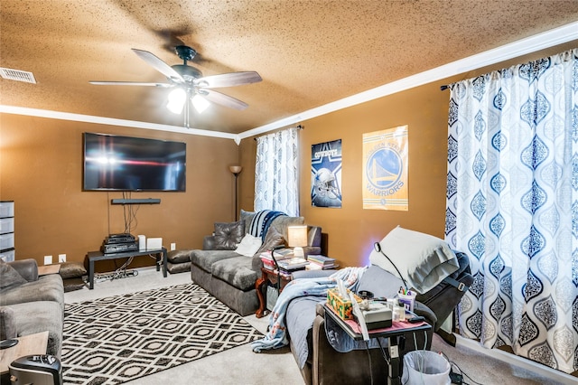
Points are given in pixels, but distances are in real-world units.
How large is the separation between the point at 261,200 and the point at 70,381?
3.60 m

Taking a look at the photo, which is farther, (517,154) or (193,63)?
(193,63)

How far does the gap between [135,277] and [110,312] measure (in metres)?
1.52

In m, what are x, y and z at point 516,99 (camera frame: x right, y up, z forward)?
(1.76, 0.72, 2.35)

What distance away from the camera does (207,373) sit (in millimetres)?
2221

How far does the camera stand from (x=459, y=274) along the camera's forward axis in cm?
210

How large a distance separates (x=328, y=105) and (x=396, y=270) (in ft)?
8.44

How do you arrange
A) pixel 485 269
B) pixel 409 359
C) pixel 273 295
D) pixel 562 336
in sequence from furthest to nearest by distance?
pixel 273 295 > pixel 485 269 > pixel 562 336 > pixel 409 359

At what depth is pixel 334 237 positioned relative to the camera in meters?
3.98

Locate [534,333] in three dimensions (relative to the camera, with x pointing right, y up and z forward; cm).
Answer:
(178, -103, 220)

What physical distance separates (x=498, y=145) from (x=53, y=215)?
5.68 m

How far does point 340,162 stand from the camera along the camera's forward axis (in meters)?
3.92

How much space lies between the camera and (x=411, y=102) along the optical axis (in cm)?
312

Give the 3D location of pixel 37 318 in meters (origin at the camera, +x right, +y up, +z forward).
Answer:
(-1.81, -0.91, 2.18)

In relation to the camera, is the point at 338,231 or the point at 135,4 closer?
the point at 135,4

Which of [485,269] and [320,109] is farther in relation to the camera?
[320,109]

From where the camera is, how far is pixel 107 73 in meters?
2.97

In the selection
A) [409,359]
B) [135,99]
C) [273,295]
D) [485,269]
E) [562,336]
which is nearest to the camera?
[409,359]

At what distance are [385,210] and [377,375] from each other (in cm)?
182

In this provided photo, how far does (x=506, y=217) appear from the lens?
2.39 m

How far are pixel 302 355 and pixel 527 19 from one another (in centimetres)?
269

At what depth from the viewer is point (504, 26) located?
7.03 ft

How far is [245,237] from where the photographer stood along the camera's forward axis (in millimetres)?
4551
